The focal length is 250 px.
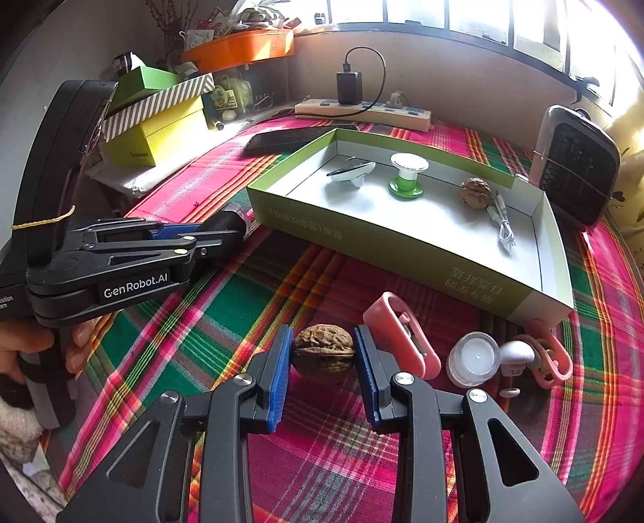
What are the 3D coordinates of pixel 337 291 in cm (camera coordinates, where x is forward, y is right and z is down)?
(15.5, 1.1, 1.4)

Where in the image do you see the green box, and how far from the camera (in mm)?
(402, 241), 135 mm

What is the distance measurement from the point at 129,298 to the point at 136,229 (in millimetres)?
89

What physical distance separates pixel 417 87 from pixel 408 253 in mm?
501

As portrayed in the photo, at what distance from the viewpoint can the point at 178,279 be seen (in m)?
0.104

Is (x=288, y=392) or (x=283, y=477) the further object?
(x=288, y=392)

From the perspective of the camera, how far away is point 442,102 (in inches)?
15.72

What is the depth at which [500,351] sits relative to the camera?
0.099 meters

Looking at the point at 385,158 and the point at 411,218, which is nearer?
the point at 411,218

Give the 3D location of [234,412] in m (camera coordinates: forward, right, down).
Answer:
(0.063, -0.026, 0.043)

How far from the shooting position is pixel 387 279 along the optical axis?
0.516 feet

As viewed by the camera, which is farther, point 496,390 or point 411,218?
point 411,218

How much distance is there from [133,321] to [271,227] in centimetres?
13.6

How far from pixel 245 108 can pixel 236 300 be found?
1.696ft

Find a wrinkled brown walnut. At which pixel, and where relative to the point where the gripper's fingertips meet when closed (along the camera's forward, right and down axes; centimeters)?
[323,352], offset (-2.7, 0.1, -0.1)

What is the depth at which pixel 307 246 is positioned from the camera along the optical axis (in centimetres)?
18.2

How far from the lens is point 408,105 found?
0.411 meters

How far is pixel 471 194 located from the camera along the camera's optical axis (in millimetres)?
184

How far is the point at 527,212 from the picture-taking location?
7.38 inches
